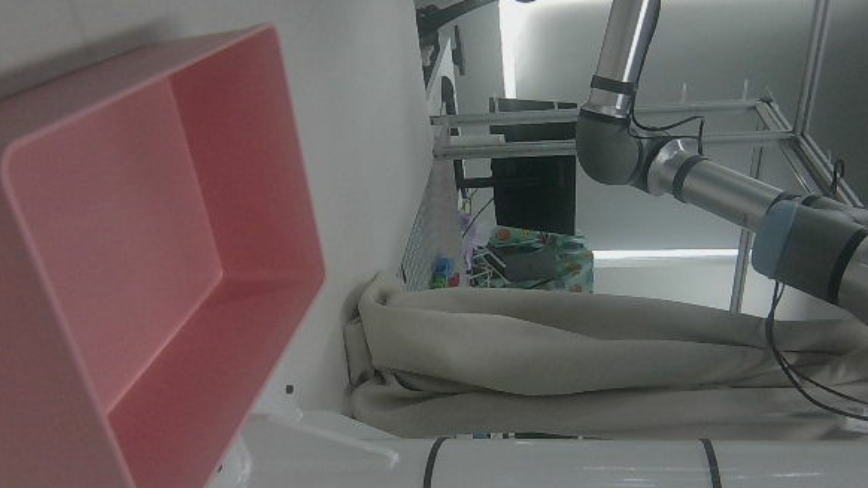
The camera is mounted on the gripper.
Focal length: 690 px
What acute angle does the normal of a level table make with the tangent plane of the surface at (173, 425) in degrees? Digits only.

0

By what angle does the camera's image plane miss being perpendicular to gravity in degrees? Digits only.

80

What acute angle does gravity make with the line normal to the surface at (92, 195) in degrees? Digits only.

0

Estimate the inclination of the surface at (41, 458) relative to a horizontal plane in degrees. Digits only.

87

